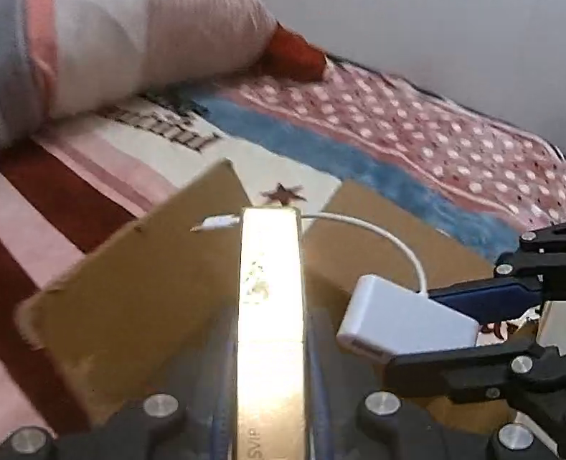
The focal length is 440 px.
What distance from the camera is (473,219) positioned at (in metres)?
0.514

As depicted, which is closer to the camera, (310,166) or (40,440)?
(40,440)

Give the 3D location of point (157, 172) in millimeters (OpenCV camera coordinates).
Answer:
(-157, -71, 533)

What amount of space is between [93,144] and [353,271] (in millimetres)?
455

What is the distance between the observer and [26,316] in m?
0.170

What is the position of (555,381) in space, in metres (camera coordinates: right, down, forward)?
(0.082, 0.047, 0.109)

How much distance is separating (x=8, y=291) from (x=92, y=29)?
0.365 meters

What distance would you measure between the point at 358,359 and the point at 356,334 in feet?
0.170

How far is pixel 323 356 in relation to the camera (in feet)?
0.331

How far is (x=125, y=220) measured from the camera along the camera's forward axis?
1.513 ft

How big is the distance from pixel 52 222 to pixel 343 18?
1924 mm

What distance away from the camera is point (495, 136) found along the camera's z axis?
683mm

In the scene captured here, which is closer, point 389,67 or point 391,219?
point 391,219

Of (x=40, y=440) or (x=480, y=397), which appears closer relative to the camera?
(x=40, y=440)

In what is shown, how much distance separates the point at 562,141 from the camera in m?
1.619

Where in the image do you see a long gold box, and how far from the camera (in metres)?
[272, 353], 0.108 metres

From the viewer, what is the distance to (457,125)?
699 millimetres

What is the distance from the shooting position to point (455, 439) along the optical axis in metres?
0.077
